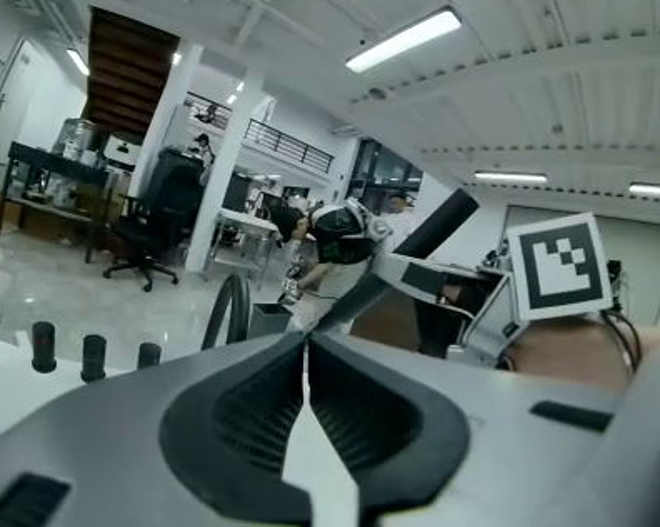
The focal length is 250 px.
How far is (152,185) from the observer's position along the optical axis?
2540 mm

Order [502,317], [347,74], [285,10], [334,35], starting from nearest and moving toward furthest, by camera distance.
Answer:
[502,317]
[285,10]
[334,35]
[347,74]

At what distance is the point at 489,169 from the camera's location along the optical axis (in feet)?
12.572

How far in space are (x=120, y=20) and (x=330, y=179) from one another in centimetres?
508.3

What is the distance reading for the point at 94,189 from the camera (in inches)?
76.51

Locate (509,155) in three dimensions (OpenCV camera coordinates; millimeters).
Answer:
(2801, -1511, 3249)

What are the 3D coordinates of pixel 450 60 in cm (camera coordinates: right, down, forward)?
(125.9, -190.8, 187.2)

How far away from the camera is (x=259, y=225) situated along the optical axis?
2.866 m

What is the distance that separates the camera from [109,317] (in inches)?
51.27

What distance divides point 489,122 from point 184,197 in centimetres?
383.2

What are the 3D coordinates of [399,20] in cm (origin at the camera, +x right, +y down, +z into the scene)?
(67.5, -205.1, 154.5)

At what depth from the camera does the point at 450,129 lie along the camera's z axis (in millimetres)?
3264

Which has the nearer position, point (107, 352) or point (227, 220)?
point (107, 352)

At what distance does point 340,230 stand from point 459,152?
330.0 centimetres

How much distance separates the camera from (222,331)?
1.827 metres

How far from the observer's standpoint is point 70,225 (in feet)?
6.162

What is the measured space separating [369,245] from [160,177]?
2545 mm

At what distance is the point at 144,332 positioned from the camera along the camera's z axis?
53.69 inches

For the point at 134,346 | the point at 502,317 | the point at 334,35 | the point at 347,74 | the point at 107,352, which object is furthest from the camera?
the point at 347,74

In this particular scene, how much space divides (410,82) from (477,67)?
0.841 metres

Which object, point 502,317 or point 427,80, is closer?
point 502,317

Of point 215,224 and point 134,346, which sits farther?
point 215,224

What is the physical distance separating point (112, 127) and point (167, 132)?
3.456 ft
